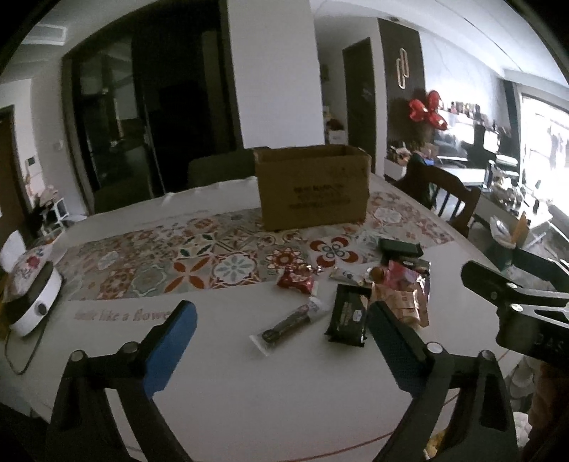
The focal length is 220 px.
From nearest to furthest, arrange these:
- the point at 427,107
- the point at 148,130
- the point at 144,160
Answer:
the point at 148,130 → the point at 144,160 → the point at 427,107

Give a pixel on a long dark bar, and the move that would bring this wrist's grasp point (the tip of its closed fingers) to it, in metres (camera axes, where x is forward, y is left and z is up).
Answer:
(288,325), offset (0.122, -0.008, -0.067)

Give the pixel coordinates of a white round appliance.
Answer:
(32,306)

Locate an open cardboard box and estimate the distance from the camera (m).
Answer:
[313, 188], 0.415 m

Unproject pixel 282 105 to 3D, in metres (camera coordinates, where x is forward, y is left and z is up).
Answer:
(1.309, -0.002, 0.946)

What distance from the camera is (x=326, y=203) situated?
0.435 metres

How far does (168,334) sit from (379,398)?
0.217m

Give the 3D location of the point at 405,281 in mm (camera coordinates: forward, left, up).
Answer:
(284, -183, -59)

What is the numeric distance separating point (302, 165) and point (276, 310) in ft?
0.848

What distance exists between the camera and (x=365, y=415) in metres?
0.156

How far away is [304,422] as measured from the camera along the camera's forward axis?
161 millimetres

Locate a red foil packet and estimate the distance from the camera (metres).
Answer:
[295,281], 0.311 metres

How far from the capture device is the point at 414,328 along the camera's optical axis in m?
0.232

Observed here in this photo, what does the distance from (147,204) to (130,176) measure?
1.110 meters

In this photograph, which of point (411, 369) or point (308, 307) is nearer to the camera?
point (411, 369)

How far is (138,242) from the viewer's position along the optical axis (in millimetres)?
494

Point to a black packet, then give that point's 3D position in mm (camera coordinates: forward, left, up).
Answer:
(349,316), at (245, -81, -91)

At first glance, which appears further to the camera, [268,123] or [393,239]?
[268,123]

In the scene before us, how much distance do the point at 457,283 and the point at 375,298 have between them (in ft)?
0.579

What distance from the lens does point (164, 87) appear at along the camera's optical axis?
3.832 feet

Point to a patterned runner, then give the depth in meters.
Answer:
(178, 259), 0.413 meters

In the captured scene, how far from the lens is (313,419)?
163 millimetres

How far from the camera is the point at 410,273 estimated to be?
0.954 feet
